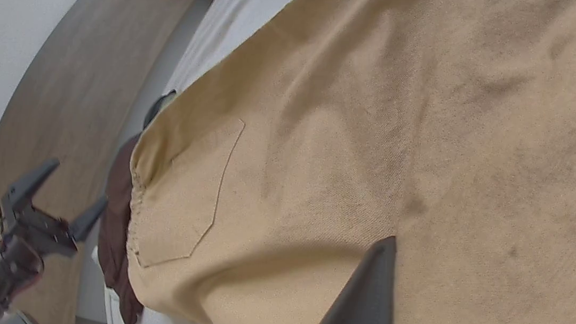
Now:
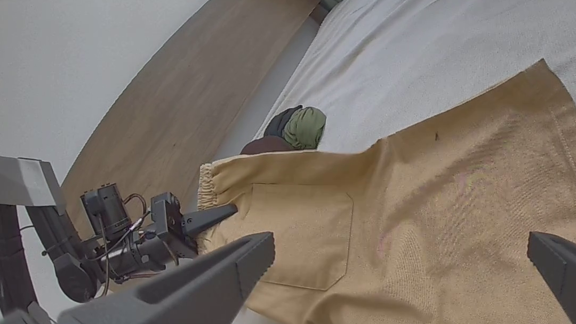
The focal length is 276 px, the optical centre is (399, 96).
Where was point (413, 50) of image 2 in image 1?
[274, 6]
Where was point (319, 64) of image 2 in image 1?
[202, 42]
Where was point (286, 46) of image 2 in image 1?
[176, 27]
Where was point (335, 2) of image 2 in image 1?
out of view
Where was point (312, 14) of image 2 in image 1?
out of view
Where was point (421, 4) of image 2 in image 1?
out of view
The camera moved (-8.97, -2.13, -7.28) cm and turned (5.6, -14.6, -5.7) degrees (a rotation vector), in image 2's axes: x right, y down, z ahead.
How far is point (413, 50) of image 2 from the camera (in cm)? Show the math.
In image 1: (274, 6)
Lens distortion: too large to triangulate
Depth ~ 47.0 cm
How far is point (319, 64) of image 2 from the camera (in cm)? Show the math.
In image 1: (202, 42)
Lens distortion: too large to triangulate
Depth ~ 85.7 cm
